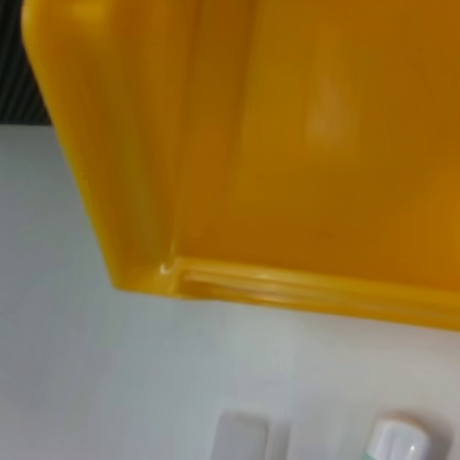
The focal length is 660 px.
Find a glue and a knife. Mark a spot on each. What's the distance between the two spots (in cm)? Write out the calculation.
Glue: pixel (241, 440), depth ≈ 19.2 cm
Knife: pixel (399, 443), depth ≈ 18.1 cm
Difference across the image ≈ 4.3 cm
Depth difference = 19.2 − 18.1 = 1.1 cm
Total distance = √(difference across the image² + depth difference²) = √(4.3² + 1.1²) = 4.4 cm
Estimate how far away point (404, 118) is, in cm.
20.0
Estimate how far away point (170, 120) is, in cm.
13.0
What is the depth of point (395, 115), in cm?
20.0
